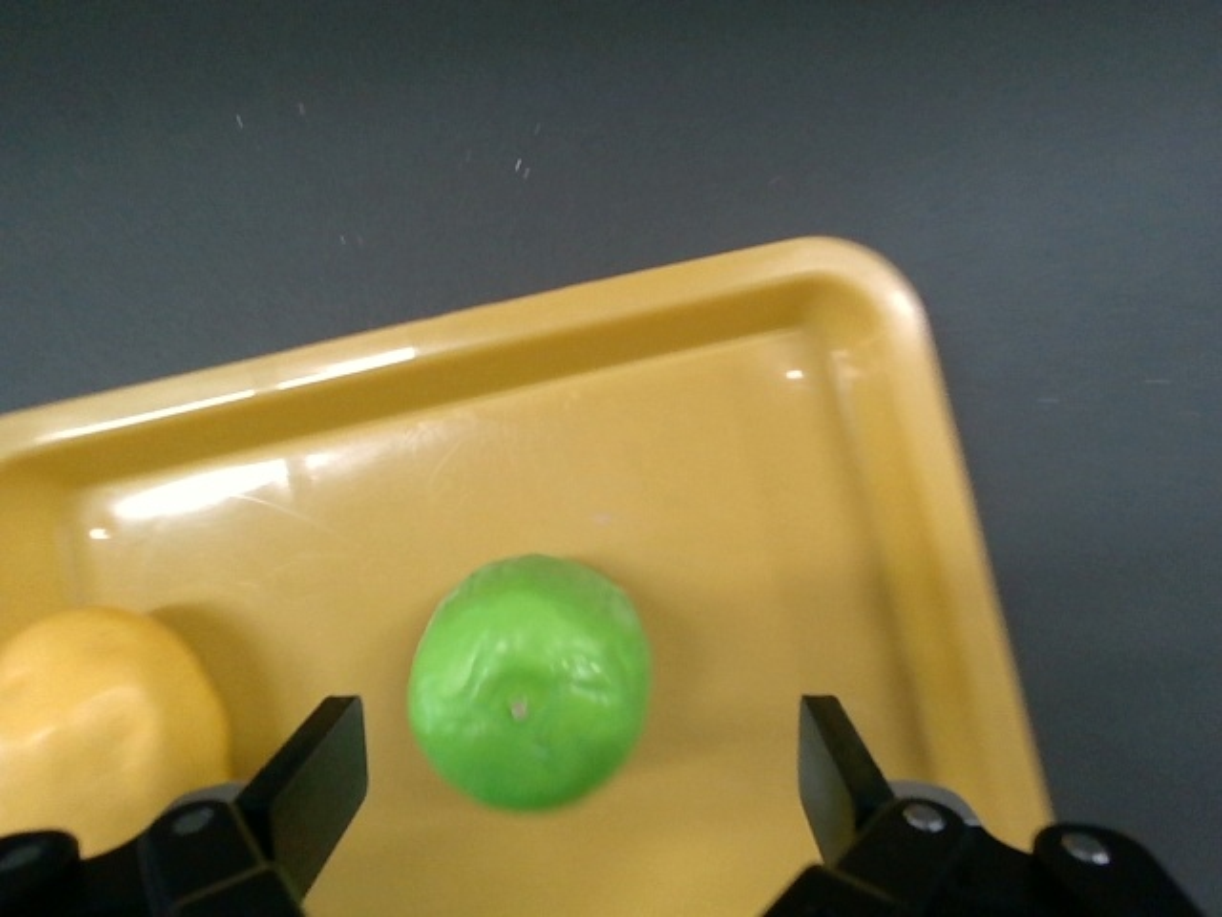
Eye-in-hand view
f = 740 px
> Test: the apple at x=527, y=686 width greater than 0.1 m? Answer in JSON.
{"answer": false}
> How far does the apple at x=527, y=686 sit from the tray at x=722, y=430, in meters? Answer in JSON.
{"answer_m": 0.124}
